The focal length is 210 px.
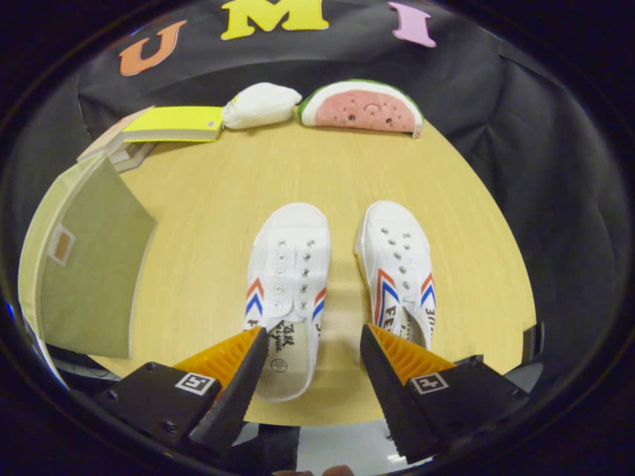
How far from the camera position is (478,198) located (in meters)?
0.33

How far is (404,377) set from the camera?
0.07m

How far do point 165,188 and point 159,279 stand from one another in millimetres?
226

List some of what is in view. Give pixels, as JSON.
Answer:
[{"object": "storage box", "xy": [86, 264]}]

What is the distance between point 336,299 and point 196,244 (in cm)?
20.5

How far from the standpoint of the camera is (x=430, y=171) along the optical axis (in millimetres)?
367

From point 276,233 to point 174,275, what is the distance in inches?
6.37

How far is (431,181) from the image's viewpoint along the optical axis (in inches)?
13.70

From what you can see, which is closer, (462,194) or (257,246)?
(257,246)

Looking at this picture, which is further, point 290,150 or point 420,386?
point 290,150

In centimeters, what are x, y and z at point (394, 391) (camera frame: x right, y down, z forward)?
(3.6, 8.2, 6.8)

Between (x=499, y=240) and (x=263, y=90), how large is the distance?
0.60m

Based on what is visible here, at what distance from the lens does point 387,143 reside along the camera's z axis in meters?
0.42

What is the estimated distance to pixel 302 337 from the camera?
167mm

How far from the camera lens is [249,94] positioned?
36.3 cm

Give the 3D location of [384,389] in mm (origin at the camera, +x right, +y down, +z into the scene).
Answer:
(36, 91, 80)

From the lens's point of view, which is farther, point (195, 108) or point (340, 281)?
point (195, 108)

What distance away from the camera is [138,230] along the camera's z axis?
0.24 m
